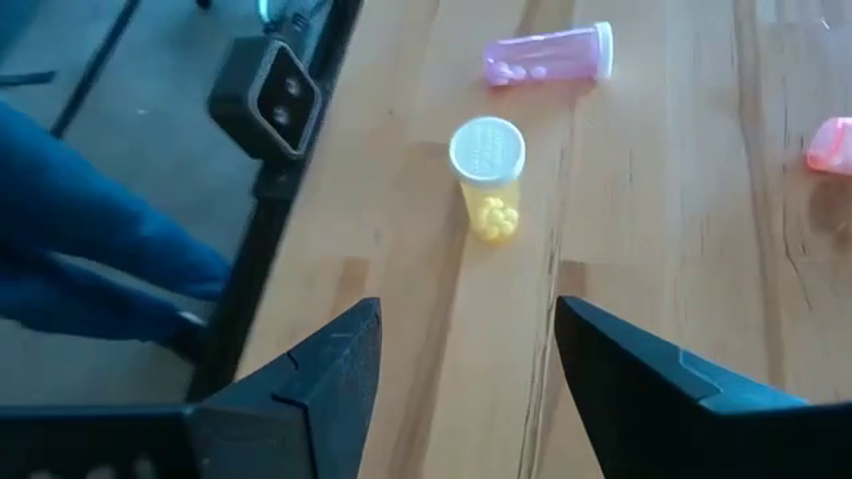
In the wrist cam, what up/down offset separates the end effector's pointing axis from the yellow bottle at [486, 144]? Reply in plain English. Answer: Should be 1.3 in up.
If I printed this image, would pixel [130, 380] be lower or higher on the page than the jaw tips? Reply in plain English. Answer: Pixel [130, 380] is lower in the image.
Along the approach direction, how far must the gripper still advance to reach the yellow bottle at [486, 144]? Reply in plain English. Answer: Roughly 2.3 in.
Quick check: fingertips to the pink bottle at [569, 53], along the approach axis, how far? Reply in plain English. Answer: 5.6 in forward.
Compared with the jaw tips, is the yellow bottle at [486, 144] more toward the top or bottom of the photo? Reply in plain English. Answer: The yellow bottle at [486, 144] is closer to the top edge than the jaw tips.
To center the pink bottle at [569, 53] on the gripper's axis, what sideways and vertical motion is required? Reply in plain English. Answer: Shift 2.3 in to the right and 2.6 in up.
